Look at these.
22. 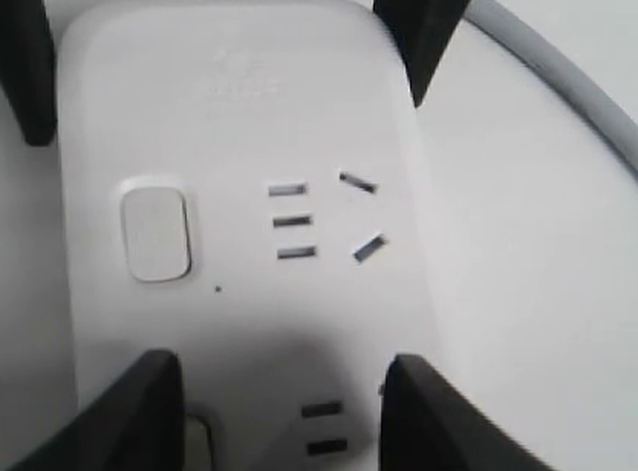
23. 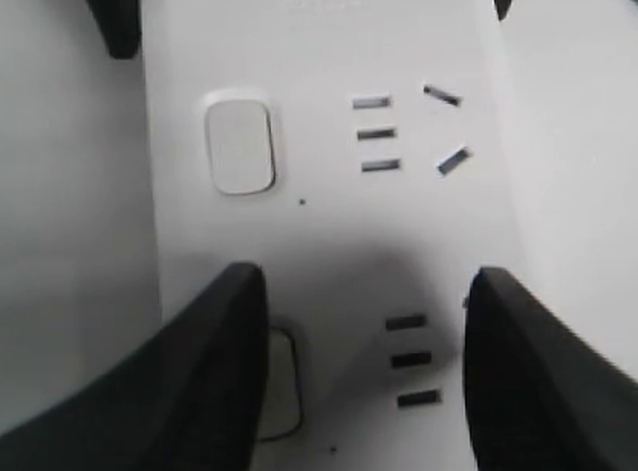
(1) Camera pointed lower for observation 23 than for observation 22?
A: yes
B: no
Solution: A: yes
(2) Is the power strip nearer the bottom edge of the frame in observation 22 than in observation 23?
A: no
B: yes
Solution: B: yes
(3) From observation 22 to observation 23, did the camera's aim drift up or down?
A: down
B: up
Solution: A: down
